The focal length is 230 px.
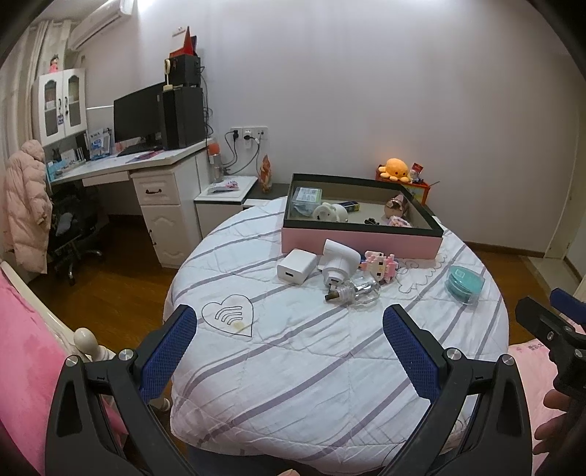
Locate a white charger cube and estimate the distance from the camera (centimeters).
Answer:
[296, 266], 30.9 centimeters

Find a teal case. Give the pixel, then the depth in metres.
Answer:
(464, 284), 0.260 metres

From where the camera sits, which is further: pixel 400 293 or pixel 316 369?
pixel 400 293

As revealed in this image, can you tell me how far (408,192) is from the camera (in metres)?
0.469

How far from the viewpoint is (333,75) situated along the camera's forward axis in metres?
1.088

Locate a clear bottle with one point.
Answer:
(357,291)

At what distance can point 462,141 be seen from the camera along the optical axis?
114.8 cm

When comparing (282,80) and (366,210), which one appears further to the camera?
(282,80)

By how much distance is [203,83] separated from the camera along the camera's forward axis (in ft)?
3.792

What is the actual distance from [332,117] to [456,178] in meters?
1.041

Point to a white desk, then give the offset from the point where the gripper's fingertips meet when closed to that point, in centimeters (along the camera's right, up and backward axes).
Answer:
(147, 172), offset (-73.8, 39.6, -85.2)

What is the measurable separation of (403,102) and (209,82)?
1273 mm

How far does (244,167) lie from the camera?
1478 millimetres

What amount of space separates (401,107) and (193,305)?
5.048ft

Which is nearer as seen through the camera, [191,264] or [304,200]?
[191,264]

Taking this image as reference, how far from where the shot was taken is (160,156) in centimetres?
101.1

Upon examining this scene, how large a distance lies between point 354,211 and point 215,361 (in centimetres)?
40.8

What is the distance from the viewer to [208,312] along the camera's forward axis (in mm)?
259

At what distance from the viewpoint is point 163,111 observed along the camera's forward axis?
38.47 inches

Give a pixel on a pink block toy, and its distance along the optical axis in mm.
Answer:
[381,264], 302 mm

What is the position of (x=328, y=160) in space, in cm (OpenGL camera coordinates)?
(26.8, 53.0, -140.2)

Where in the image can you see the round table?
(293, 352)

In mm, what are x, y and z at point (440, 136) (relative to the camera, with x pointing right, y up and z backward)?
(1055, 723, -1176)
